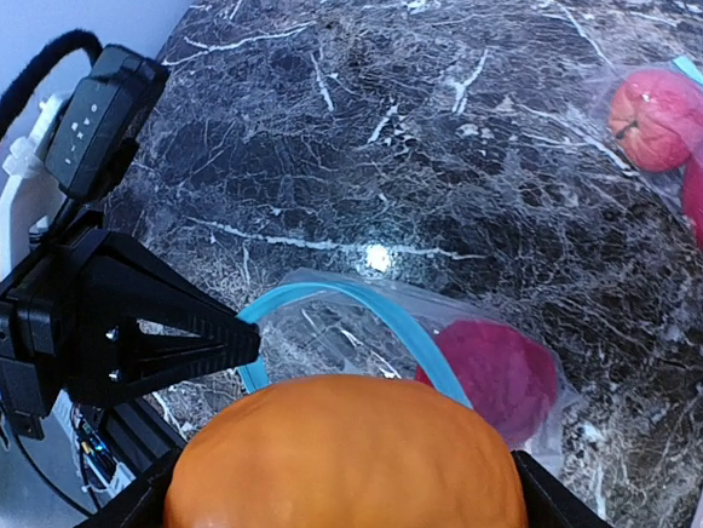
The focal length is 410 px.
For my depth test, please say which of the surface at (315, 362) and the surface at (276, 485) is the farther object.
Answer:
Comparing how far the surface at (315, 362) and the surface at (276, 485) are from the camera, the farther is the surface at (315, 362).
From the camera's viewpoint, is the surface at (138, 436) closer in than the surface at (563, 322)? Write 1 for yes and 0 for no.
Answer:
0
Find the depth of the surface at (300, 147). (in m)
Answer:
Along the camera's viewing axis, the surface at (300, 147) is 0.351 metres out.
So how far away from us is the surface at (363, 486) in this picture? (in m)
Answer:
Relative to the camera, the surface at (363, 486) sits at a depth of 0.065 metres.
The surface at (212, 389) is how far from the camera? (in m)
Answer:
The z-distance from the camera to the surface at (212, 389) is 0.326 metres.
